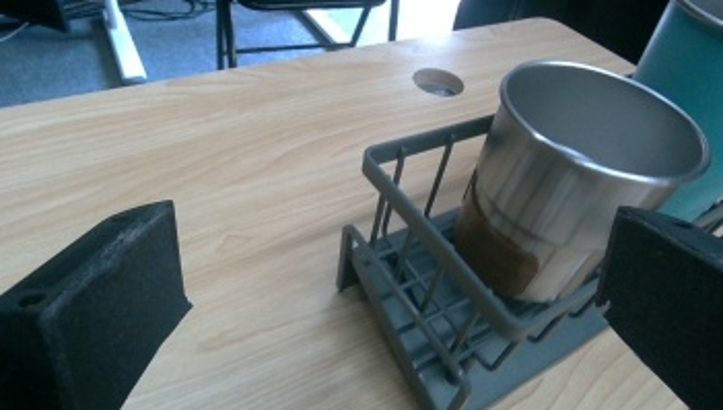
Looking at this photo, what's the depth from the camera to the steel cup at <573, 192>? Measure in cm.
15.5 centimetres

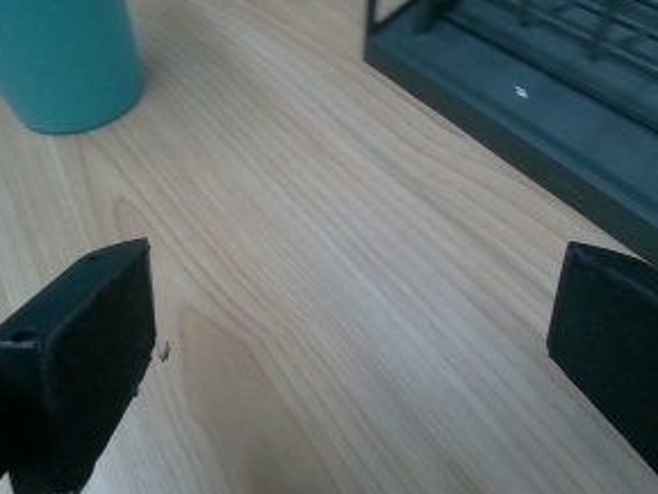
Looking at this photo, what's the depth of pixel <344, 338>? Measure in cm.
14.8 centimetres

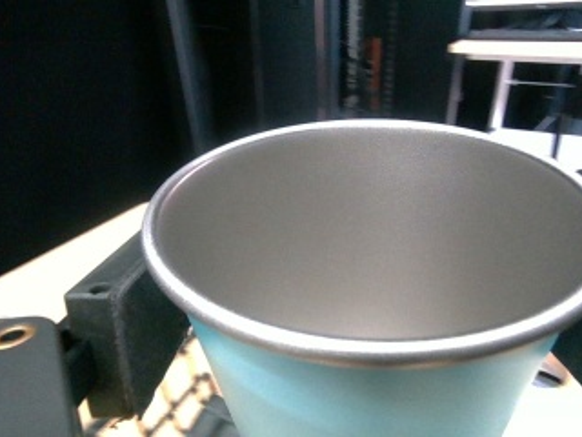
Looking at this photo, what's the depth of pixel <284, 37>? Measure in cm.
130.9 centimetres

